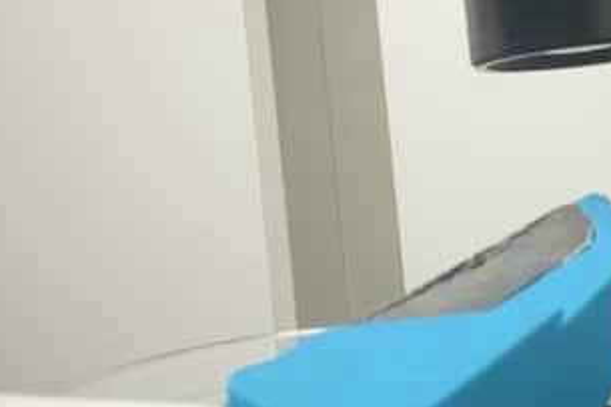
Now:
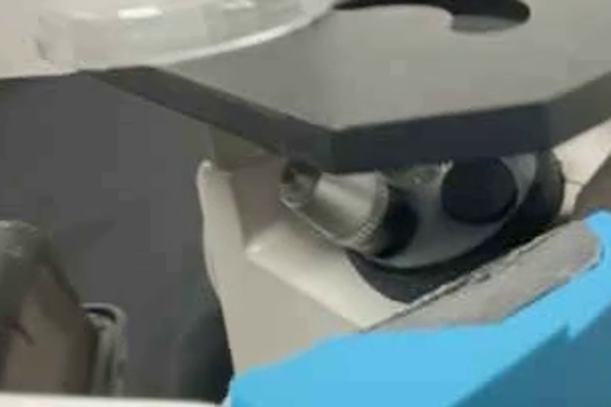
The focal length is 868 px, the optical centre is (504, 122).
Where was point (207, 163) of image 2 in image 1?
out of view
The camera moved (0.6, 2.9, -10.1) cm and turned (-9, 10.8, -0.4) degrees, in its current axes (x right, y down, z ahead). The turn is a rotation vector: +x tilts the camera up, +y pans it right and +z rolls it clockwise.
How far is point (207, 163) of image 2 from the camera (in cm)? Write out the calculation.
Match in image 1: out of view, so can't triangulate
Depth: about 33.6 cm
